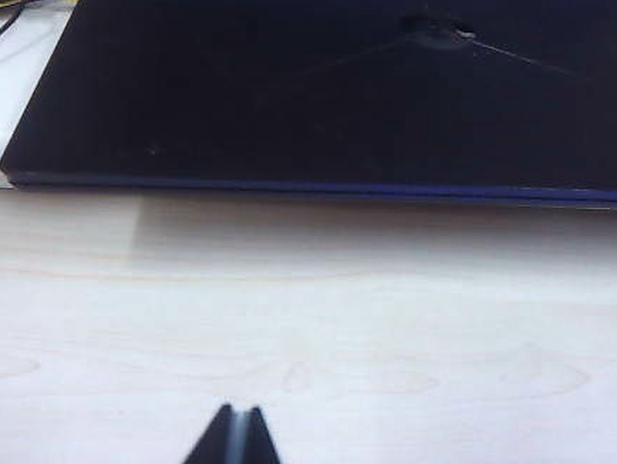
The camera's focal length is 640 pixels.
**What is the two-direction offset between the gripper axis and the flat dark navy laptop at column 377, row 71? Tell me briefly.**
It's 0.041 m right and 0.028 m down.

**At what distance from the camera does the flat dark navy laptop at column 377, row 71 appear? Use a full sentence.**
Along the camera's viewing axis, the flat dark navy laptop at column 377, row 71 is 0.292 m out.

